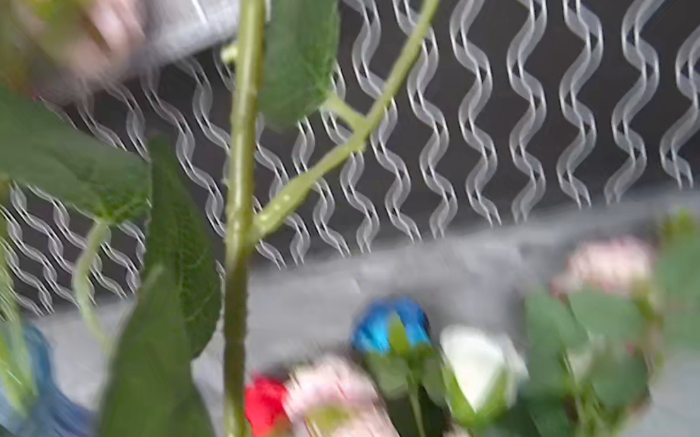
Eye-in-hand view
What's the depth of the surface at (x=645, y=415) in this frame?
about 15.4 inches
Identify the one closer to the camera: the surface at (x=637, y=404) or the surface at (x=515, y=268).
the surface at (x=637, y=404)
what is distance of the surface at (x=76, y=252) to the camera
about 23.0 inches
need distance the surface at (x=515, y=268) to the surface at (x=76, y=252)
about 20.9 inches
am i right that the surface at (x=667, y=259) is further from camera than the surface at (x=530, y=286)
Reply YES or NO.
NO
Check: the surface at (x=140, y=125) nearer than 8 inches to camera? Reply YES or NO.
NO
